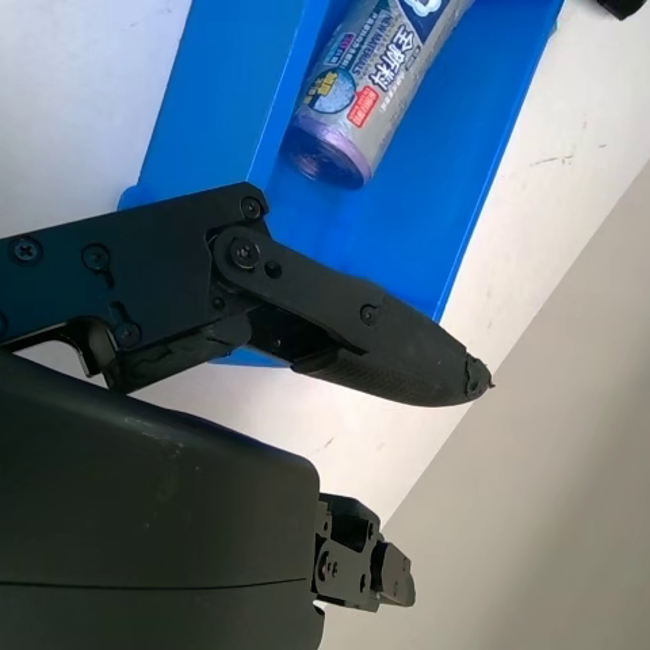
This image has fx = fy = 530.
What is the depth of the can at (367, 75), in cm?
23.3
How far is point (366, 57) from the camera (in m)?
0.22
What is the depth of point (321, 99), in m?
0.22
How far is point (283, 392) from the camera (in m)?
0.33
